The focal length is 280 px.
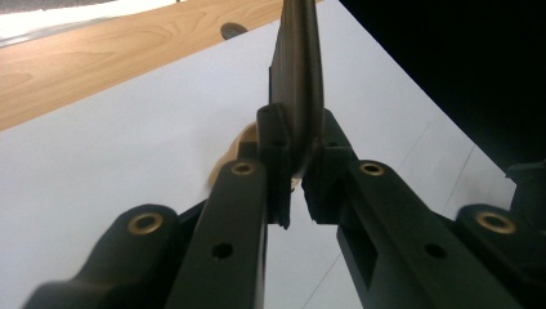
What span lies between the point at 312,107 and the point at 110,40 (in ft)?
1.144

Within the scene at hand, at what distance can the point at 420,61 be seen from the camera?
624 mm

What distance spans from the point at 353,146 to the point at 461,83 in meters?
0.377

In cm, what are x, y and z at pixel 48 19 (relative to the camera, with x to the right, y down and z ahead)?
(-25.3, -15.2, 31.3)

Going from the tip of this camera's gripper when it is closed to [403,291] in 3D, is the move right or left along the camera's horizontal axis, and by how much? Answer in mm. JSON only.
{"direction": "right", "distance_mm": 20}

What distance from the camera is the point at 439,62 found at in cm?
59.8

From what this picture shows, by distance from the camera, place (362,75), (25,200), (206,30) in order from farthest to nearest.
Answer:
1. (362,75)
2. (206,30)
3. (25,200)

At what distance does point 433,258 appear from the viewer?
0.052m

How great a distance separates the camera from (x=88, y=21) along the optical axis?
0.333 meters

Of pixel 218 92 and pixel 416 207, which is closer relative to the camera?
pixel 416 207

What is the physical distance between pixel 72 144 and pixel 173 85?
119mm

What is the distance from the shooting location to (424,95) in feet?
1.720

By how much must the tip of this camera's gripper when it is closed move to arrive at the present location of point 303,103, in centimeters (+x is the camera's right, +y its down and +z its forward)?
(0.4, -1.1, -2.4)

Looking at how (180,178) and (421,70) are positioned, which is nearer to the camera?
(180,178)

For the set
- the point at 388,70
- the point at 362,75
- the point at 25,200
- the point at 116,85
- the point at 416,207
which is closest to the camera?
the point at 416,207

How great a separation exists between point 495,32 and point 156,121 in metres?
0.610

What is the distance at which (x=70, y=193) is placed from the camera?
0.777 ft

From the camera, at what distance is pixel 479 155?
20.28 inches

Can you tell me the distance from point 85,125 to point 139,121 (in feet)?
0.156

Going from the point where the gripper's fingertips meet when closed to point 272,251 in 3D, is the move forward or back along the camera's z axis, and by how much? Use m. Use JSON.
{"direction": "forward", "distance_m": 0.178}

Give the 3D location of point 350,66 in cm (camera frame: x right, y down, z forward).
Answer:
(13.1, -14.9, 47.0)

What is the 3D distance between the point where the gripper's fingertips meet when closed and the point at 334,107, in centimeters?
32.4

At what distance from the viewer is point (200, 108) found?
1.056ft

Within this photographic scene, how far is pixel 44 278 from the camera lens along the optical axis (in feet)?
0.682

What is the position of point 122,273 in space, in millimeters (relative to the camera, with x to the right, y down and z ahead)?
(-27, 21, 49)

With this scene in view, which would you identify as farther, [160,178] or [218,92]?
[218,92]

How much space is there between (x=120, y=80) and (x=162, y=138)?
3.74 inches
